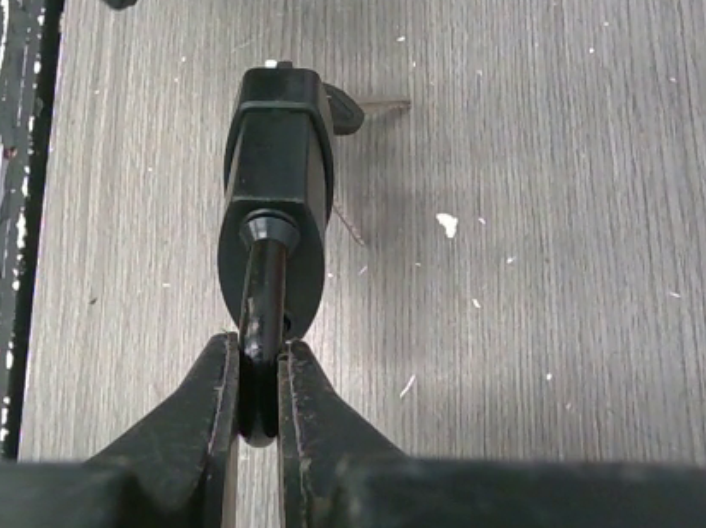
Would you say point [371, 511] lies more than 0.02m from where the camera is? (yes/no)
Yes.
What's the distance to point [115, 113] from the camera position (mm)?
The range from the camera to point [115, 113] is 311mm.
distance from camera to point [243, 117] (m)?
In this image, the depth of point [243, 117] is roughly 0.159m.
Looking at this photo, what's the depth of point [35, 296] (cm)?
Measured from the camera, point [35, 296] is 30.2cm away.
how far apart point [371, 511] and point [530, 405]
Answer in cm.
distance from point [371, 511] to point [530, 405] is roughly 22.6cm
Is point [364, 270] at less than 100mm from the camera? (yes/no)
No.
